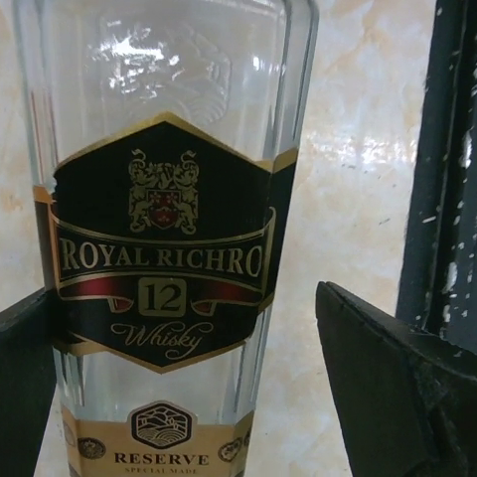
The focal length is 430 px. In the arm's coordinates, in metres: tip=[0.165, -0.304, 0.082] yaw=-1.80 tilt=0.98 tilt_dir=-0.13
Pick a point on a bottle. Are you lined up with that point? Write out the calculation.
Bottle: pixel (166, 79)
Where the gripper would land if lowered vertically: (192, 294)
Gap right in the image ≈ 0.003 m
Gap up in the image ≈ 0.050 m
Image right, in the arm's axes = (cos(yaw), sin(yaw)) = (cos(-1.80), sin(-1.80)) = (-0.227, -0.974)
Image up, in the arm's axes = (-sin(yaw), cos(yaw)) = (0.974, -0.227)
Move = gap right × image right + gap up × image up = 0.003 × (-0.227, -0.974) + 0.050 × (0.974, -0.227) = (0.048, -0.014) m
Target = tip + move = (0.165, -0.304) + (0.048, -0.014) = (0.213, -0.318) m
Length of the move = √(0.048² + (-0.014)²) = 0.050 m
Lined up (within 0.02 m)? 0.050 ≥ 0.02, so no
